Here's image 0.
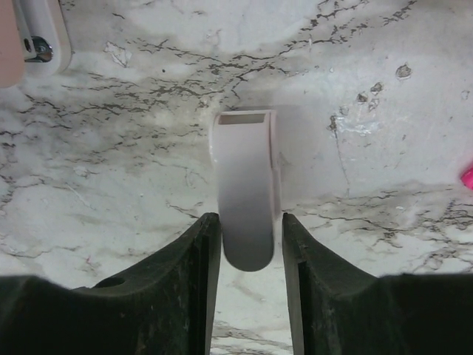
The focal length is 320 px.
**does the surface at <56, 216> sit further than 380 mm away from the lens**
Nope

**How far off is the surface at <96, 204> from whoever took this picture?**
188 mm

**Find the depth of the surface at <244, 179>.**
124 mm

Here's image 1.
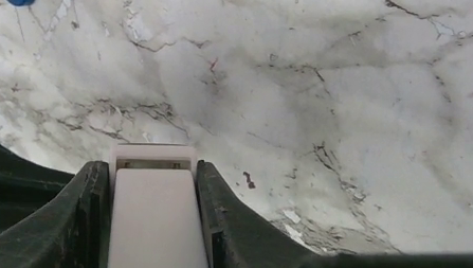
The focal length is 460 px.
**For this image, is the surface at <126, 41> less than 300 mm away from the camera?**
Yep

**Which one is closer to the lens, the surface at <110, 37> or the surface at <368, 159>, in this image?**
The surface at <368, 159>

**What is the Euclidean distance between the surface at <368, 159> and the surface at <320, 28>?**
55 mm

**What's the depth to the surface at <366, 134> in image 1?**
183 mm

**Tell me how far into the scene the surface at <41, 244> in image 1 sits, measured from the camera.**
78 mm

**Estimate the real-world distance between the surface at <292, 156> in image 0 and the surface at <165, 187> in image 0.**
70 mm

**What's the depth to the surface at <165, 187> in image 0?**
175 mm

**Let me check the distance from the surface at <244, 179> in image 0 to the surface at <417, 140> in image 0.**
83 mm

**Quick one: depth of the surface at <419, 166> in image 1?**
177 mm

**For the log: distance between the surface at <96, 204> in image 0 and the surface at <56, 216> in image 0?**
30 mm

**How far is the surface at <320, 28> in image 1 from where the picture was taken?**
175 mm

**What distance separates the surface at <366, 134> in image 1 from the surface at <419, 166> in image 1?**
21 mm

